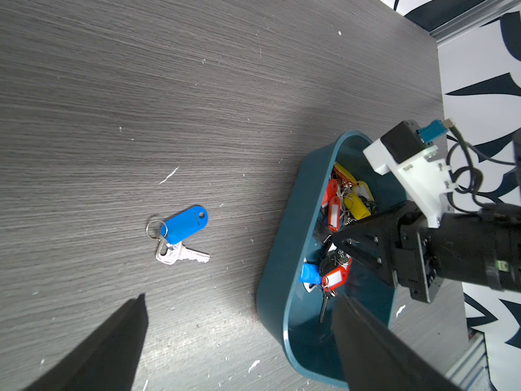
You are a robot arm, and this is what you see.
Question: Which direction and how far sideways to align the fingertips with the blue tag at pixel (188, 223)? A rough figure will do.
Answer: Left: 5 centimetres

Question: What's the approach-axis offset to the blue tag at pixel (188, 223) from the fingertips? A rough figure will do.
Answer: 11 centimetres

